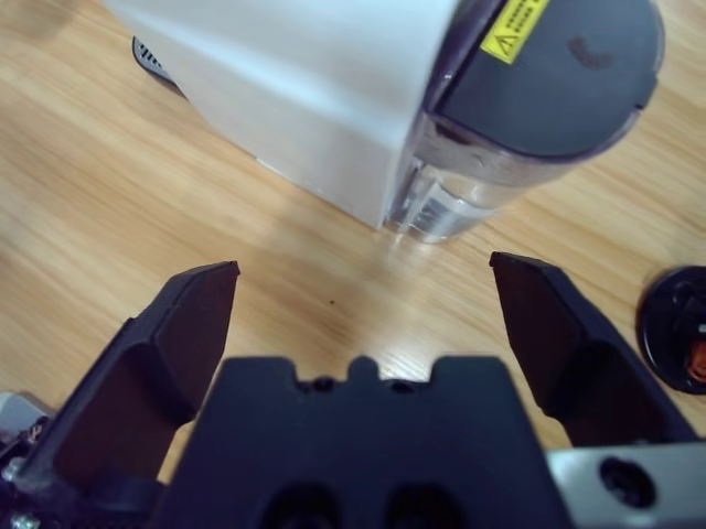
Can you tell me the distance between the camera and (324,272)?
0.279 meters

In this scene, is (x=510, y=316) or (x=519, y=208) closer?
(x=510, y=316)

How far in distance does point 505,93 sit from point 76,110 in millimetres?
366

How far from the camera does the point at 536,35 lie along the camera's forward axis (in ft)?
0.395

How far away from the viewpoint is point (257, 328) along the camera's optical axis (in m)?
0.273

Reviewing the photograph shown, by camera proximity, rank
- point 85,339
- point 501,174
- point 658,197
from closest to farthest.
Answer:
1. point 501,174
2. point 85,339
3. point 658,197

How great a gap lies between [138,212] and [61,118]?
0.120 m

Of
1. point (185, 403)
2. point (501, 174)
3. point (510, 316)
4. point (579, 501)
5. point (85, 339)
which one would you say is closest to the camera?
point (579, 501)

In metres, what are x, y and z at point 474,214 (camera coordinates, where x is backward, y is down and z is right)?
(-0.198, -0.040, 0.068)

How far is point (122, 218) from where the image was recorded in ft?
0.920

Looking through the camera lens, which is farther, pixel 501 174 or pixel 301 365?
pixel 301 365

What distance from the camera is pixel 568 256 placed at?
0.932ft

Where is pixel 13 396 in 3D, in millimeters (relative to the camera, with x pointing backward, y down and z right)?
(-255, 94, -284)

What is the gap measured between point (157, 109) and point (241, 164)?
0.093m

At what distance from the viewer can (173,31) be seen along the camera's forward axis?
159 mm

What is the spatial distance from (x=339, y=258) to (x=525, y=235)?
163mm

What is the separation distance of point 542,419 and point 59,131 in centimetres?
48.3

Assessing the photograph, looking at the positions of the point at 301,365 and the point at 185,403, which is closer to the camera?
the point at 185,403

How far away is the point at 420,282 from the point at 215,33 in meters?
0.210

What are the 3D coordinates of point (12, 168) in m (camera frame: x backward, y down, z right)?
(-0.283, -0.102, -0.316)

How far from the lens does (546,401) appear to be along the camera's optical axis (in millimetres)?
85

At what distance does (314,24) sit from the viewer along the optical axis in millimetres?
111

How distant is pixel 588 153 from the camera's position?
0.385 ft
